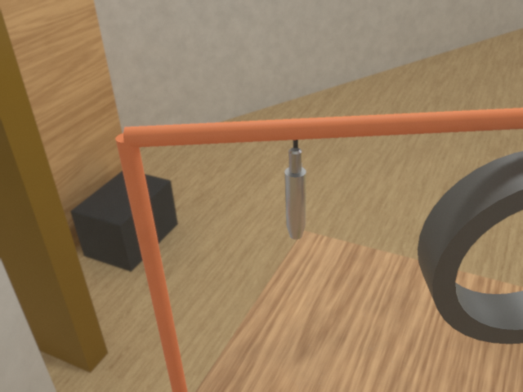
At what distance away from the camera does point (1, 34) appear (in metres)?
1.128

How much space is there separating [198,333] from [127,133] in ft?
5.387

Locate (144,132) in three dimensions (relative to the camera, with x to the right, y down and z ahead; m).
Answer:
(-0.048, -0.026, 0.218)

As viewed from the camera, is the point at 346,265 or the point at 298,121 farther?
the point at 346,265

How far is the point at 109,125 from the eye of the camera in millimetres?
2197

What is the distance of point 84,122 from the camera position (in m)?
2.062

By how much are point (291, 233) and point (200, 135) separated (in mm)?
63

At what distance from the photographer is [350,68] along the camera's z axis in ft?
11.179

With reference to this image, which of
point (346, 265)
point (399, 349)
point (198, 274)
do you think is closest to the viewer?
point (399, 349)

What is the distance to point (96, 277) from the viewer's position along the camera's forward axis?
203.0 centimetres

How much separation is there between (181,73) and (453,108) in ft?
5.075

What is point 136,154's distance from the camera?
224 mm

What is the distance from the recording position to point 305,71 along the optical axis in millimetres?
3223

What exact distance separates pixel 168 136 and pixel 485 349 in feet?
1.513

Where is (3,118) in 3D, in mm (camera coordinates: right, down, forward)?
(-565, -169, 1178)

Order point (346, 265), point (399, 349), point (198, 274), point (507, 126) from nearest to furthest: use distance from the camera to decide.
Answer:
point (507, 126)
point (399, 349)
point (346, 265)
point (198, 274)

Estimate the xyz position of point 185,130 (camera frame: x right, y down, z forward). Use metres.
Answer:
(-0.031, -0.027, 0.218)

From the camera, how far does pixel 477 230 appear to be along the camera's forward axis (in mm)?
222

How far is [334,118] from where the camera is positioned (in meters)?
0.218

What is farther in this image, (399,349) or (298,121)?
(399,349)

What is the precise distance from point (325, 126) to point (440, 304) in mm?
100

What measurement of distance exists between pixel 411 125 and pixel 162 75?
2651mm
